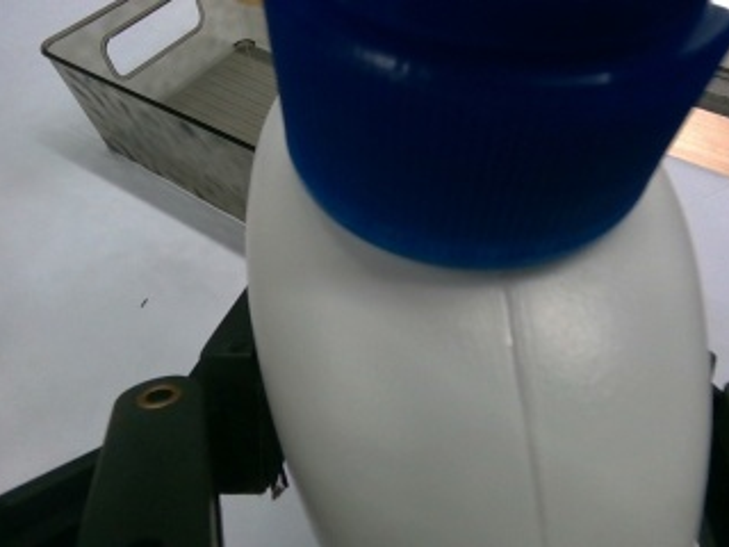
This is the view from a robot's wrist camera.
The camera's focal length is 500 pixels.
Operator: Tell me how far into the scene the surface at <78, 235> sits, measured from the camera. Roughly is fine.
Robot: about 12 in
Operator: Along the viewing direction, how far away is the surface at <35, 174>? Roughly is fine.
Robot: about 14 in
Operator: Estimate the distance from the camera to the surface at <260, 502>. Roughly is fine.
Robot: about 9 in
Operator: Of the surface at <26, 443> and the surface at <329, 377>, which sits deeper in the scene?
Robot: the surface at <26, 443>
Operator: what depth is the surface at <226, 272> at
Roughly is fine.
Robot: about 12 in
Operator: What is the Euclidean distance between the surface at <593, 363> and the surface at <78, 235>? Roughly is fine.
Robot: about 13 in
